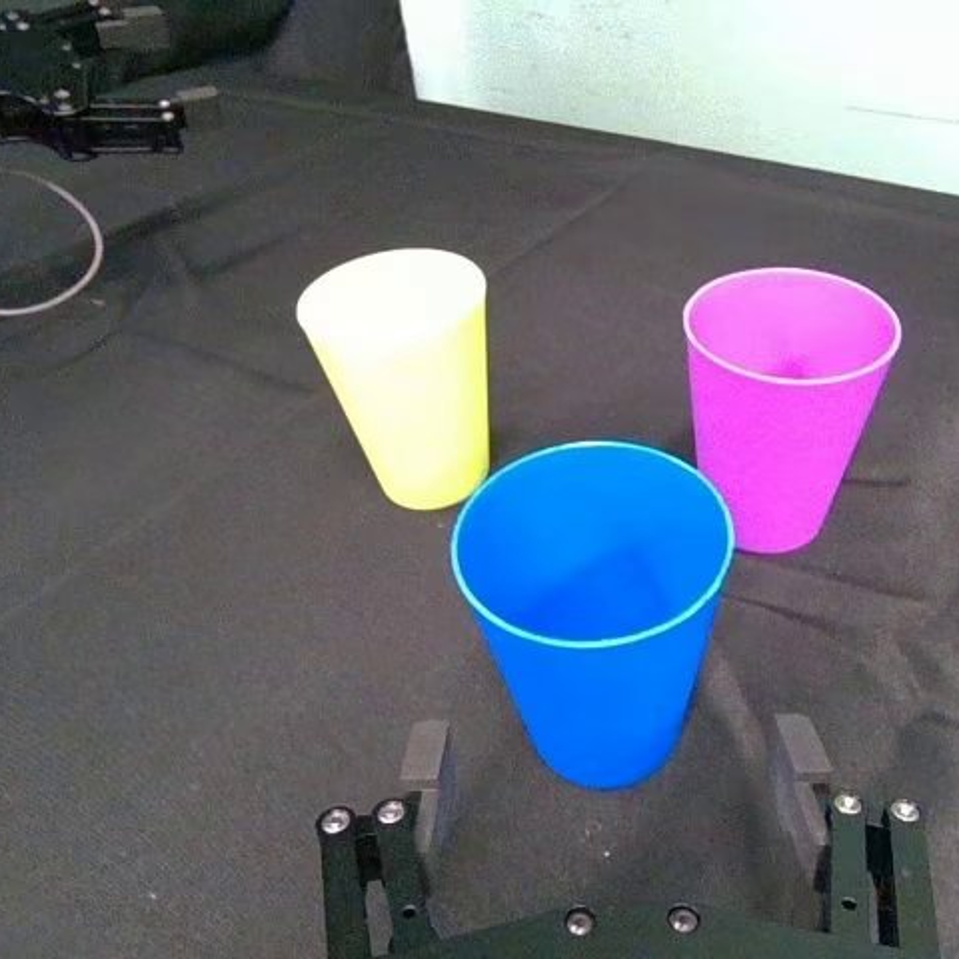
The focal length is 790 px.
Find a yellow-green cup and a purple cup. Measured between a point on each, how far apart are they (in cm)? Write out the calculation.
Yellow-green cup: at (418, 398), depth ≈ 26.3 cm
Purple cup: at (790, 348), depth ≈ 27.6 cm
Offset across the image ≈ 12.9 cm
Depth offset = 27.6 - 26.3 = 1.3 cm
Distance = sqrt(offset across the image^2 + depth offset^2) = sqrt(12.9^2 + 1.3^2) = 13.0 cm
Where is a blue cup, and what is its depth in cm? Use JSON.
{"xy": [590, 550], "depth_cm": 22.3}
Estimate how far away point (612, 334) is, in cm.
39.3
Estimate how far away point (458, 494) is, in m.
0.306
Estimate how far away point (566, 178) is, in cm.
54.0
